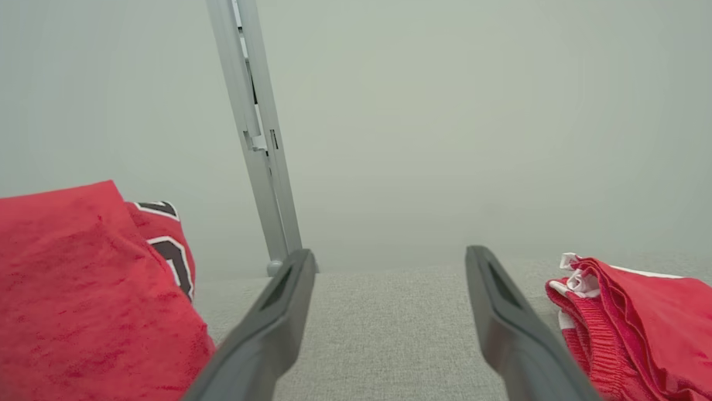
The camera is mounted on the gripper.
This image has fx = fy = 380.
Input: I'd like the distance from the camera to the spot at (91, 249).
[1] 9.8 centimetres
[2] 20.2 centimetres
Output: [2] 20.2 centimetres
Input: Along the optical axis, what's the offset from the spot at (428, 385) to the spot at (647, 29)?
[1] 32.1 centimetres
[2] 20.0 centimetres
[3] 12.4 centimetres
Output: [1] 32.1 centimetres
Input: Which has the lower depth value, the spot at (477, 197) or the spot at (577, 319)?
[1] the spot at (577, 319)
[2] the spot at (477, 197)
Output: [1] the spot at (577, 319)
Input: What's the z-distance of the spot at (334, 300) from the camera?
[1] 39.4 centimetres
[2] 10.2 centimetres
[3] 16.0 centimetres
[4] 25.1 centimetres
Output: [1] 39.4 centimetres
Input: From this vantage point, how far off is the spot at (564, 241)?
[1] 71.1 centimetres
[2] 134.1 centimetres
[3] 252.9 centimetres
Output: [1] 71.1 centimetres
Input: Straight-line distance, the spot at (477, 197) to the spot at (428, 385)?
[1] 48.8 centimetres
[2] 26.2 centimetres
[3] 14.0 centimetres
Output: [1] 48.8 centimetres
Input: Find the distance between the spot at (647, 29) and the spot at (334, 300).
[1] 64.0 centimetres
[2] 29.7 centimetres
Output: [1] 64.0 centimetres
